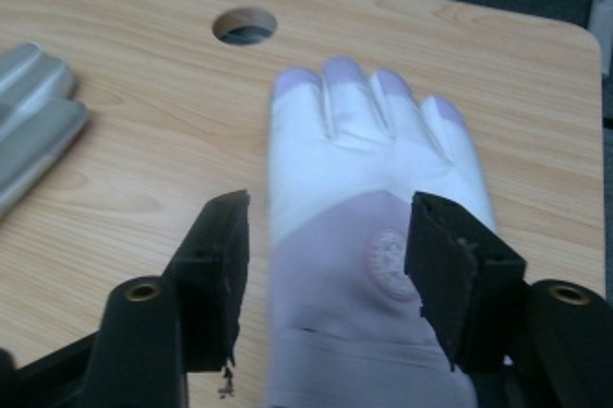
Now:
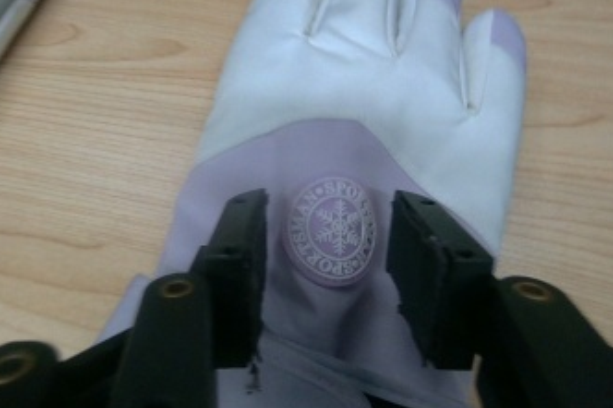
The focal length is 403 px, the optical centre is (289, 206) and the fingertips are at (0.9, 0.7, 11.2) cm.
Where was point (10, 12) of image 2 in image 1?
[34, 166]
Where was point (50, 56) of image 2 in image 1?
[59, 198]
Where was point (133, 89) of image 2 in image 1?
[108, 237]
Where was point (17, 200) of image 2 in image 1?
out of view
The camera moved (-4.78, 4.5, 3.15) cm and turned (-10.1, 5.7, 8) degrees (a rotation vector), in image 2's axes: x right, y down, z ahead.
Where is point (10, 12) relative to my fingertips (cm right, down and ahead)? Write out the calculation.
In image 1: (34, 166)
Lens distortion: small
Without the rotation = (34, 166) rotated by (10.1, -5.7, -8) degrees = (-43, 130)
Parallax in y = 130 − 12 = 118 px
Pixels from centre = 130 − 206 = -76 px
Depth = (focal length × move down − pixels from centre × move ahead) / parallax = (403 × 4.5 − (-76) × 3.15) / 118 = (1813.5 − (-239.4)) / 118 = 2052.9 / 118 = 17.4 cm
Right of the camera ≈ -12.2 cm
Down from the camera ≈ -8.5 cm
Offset = (right, down, depth) − fingertips = (-12.2, -8.5, 17.4) − (0.9, 0.7, 11.2) = (-13.1, -9.2, 6.2) cm
If I closed now, would that point be between the fingertips? no
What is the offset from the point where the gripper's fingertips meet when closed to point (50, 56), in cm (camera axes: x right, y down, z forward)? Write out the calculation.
In image 1: (59, 198)
Lens distortion: small
Without the rotation = (59, 198) rotated by (10.1, -5.7, -8) degrees = (-5, 161)
Parallax in y = 161 − 56 = 105 px
Pixels from centre = 161 − 206 = -45 px
Depth = (focal length × move down − pixels from centre × move ahead) / parallax = (403 × 4.5 − (-45) × 3.15) / 105 = (1813.5 − (-141.75)) / 105 = 1955.25 / 105 = 18.6 cm
Right of the camera = (x − centre x) × depth / focal length = (50 − 289) × 18.6 / 403 = -11.0 cm
Down from the camera = (y − centre y) × depth / focal length = (56 − 206) × 18.6 / 403 = -6.9 cm
Offset = (right, down, depth) − fingertips = (-11.0, -6.9, 18.6) − (0.9, 0.7, 11.2) = (-11.9, -7.6, 7.4) cm
If I closed now, would that point be between the fingertips? no
